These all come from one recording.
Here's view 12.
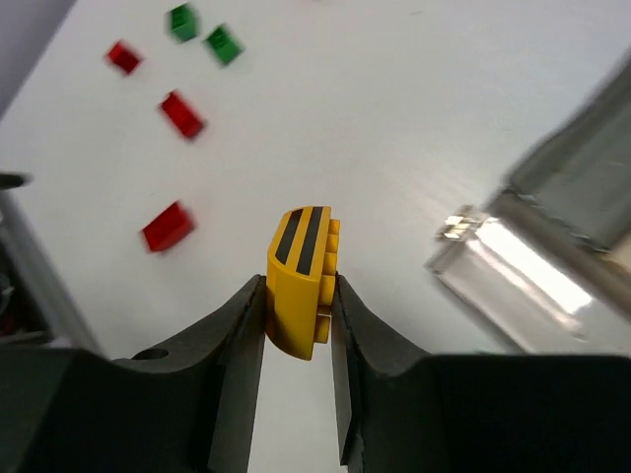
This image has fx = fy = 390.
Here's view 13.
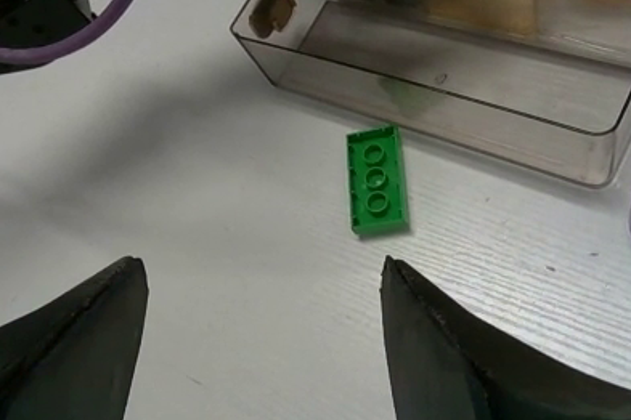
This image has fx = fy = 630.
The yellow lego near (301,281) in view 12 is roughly 0.9 in across.
